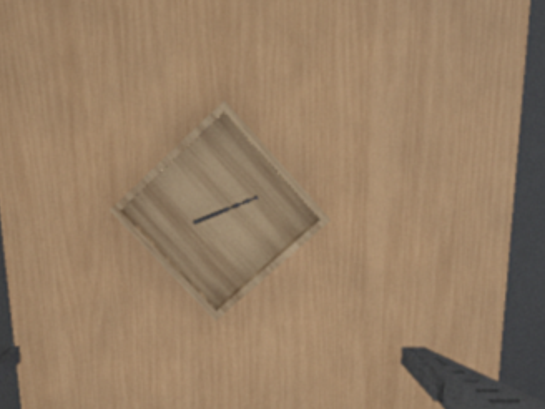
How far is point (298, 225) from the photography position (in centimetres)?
42.5

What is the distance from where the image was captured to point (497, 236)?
1.465 feet

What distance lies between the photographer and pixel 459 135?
0.434 metres

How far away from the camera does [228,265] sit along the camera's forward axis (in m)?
0.423

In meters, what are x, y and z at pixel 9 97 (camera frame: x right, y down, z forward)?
(-0.201, -0.082, 0.394)

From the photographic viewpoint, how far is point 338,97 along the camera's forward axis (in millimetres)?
421

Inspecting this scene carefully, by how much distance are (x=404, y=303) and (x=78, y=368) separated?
27.6cm

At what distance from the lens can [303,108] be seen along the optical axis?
16.50 inches

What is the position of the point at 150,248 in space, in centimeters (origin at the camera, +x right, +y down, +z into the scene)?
(-9.5, 3.4, 40.4)

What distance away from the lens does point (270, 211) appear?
42.2 centimetres

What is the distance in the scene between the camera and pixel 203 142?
41.0 centimetres

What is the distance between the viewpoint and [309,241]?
0.431m

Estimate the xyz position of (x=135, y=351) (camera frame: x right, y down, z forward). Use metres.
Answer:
(-0.115, 0.123, 0.425)
